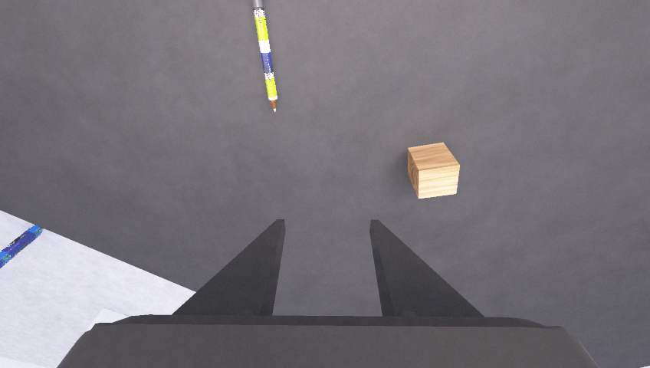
Seen from the camera, the block at pixel (432, 170) lies at a depth of 0.266 m.
The 3D distance between the block at pixel (432, 170) and the spot at (73, 231) comes to 0.528 m.
The estimated depth of the spot at (123, 223) from the camera is 0.391 m.
Straight-line distance, the pencil at pixel (265, 50) to the spot at (37, 216): 0.436 m.
Depth comparison of the spot at (247, 188) and the pencil at pixel (265, 50): the farther is the spot at (247, 188).
Along the camera's viewing axis, the spot at (37, 216) is 0.386 m out.
The real-world distance between the spot at (123, 223) and the spot at (247, 188) is approximately 0.211 m.
The estimated depth of the spot at (366, 243) from the camera is 0.408 m.
